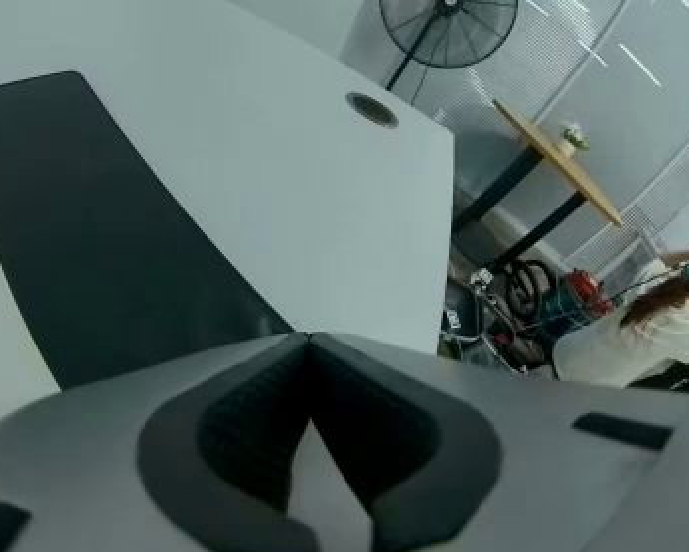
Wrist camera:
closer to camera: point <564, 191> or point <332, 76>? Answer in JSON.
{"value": "point <332, 76>"}
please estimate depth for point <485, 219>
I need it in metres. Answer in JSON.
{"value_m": 2.23}
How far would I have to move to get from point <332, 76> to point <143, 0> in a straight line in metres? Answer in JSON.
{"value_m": 0.26}
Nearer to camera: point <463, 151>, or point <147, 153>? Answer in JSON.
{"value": "point <147, 153>"}
